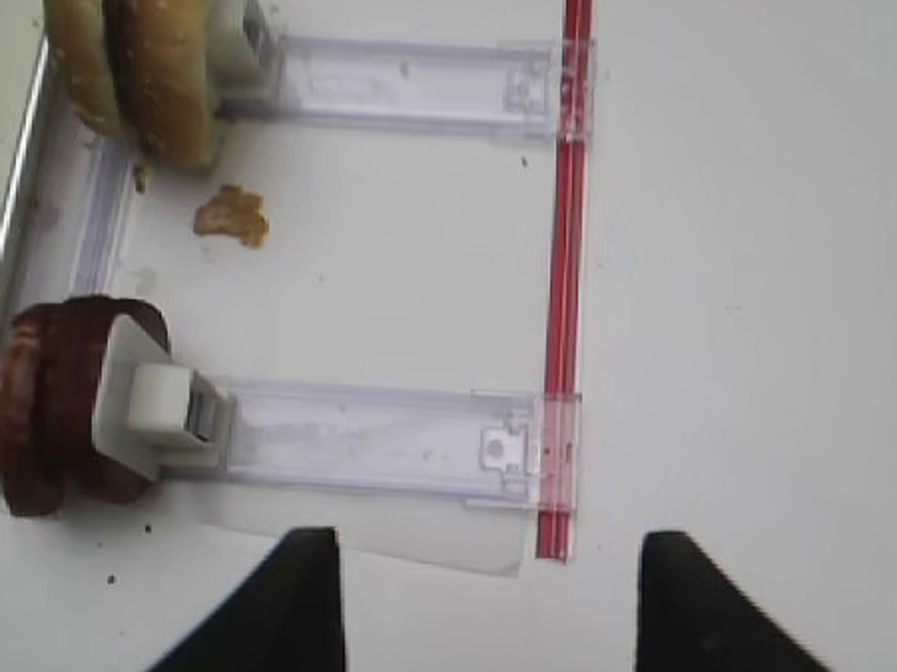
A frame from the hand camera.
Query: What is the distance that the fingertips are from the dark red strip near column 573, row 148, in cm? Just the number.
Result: 26
